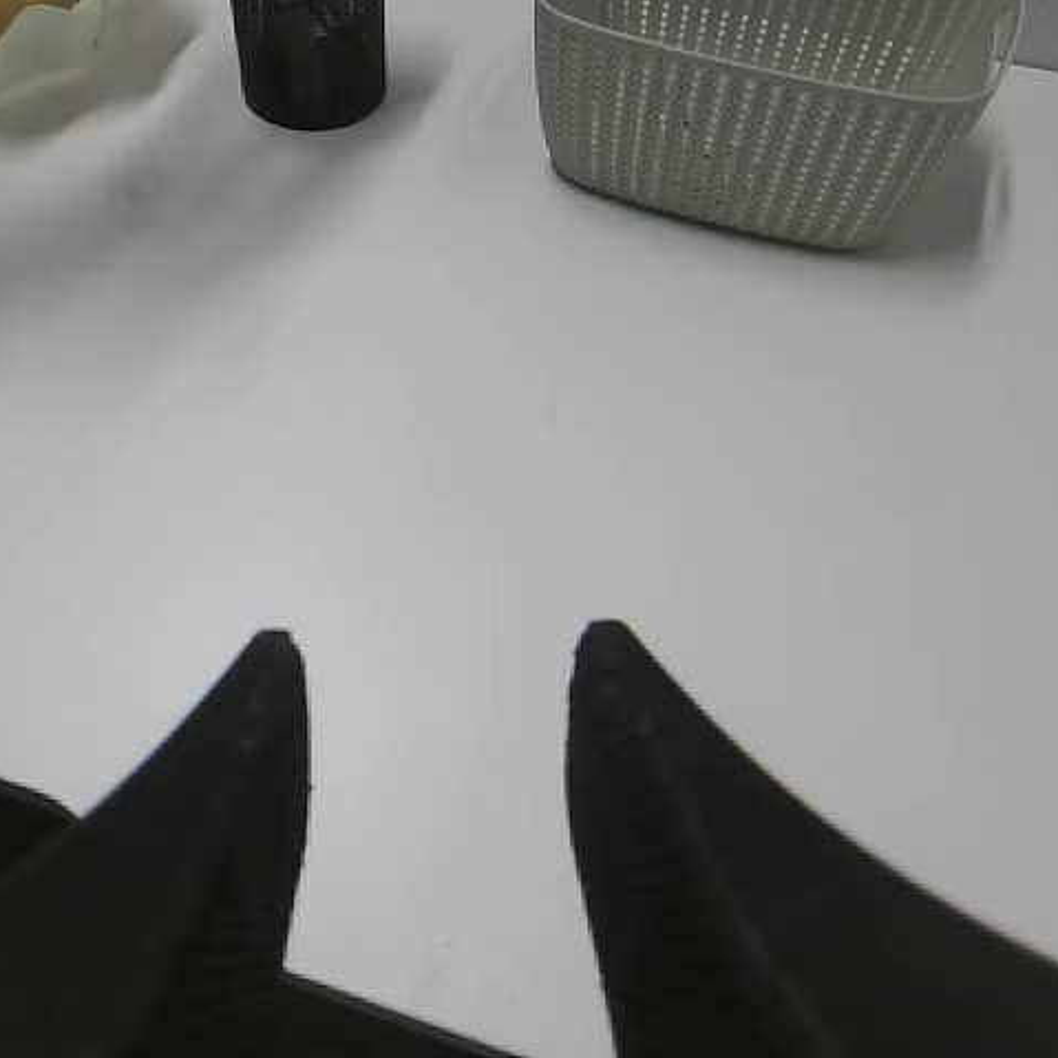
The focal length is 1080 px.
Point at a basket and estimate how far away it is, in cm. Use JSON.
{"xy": [771, 118], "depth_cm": 44.5}
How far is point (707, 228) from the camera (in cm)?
50.6
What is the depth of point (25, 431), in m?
0.423
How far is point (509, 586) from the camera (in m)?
0.383
